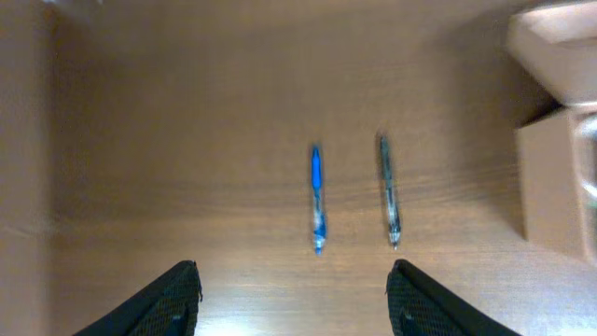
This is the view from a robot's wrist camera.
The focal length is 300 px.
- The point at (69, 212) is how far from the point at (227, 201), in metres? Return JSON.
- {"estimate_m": 0.285}
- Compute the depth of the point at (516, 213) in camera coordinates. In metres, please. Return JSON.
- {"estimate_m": 0.350}
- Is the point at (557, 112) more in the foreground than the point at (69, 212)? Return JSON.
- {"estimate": true}
